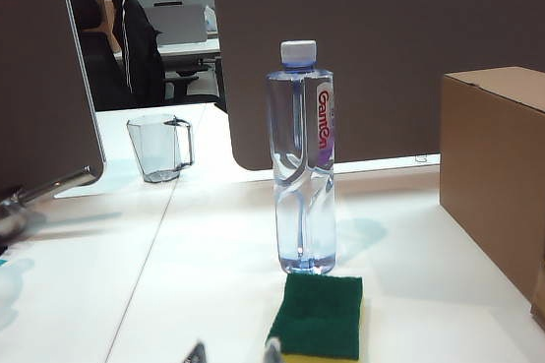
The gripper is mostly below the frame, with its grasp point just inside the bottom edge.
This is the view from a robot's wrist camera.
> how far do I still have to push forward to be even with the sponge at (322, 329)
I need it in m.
Approximately 0.185 metres
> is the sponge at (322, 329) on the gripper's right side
Yes
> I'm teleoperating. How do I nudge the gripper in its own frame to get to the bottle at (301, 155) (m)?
0.027 metres right; 0.100 metres down; 0.311 metres forward
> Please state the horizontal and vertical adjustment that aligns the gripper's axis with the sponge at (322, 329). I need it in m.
0.041 metres right; 0.189 metres down
